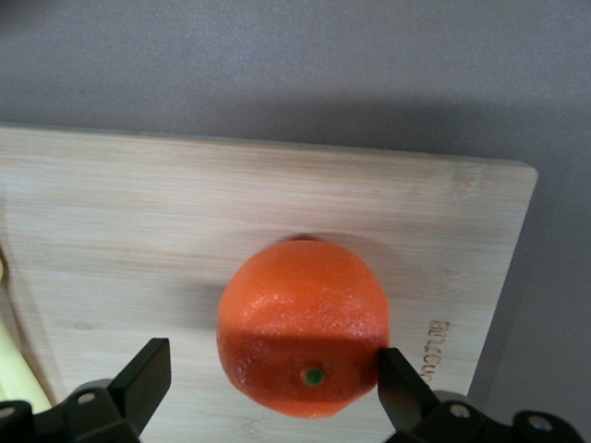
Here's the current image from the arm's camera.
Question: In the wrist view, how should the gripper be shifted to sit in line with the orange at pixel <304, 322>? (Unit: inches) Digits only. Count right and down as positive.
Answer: [+0.5, -1.2]

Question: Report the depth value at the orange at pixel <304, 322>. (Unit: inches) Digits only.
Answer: 5.2

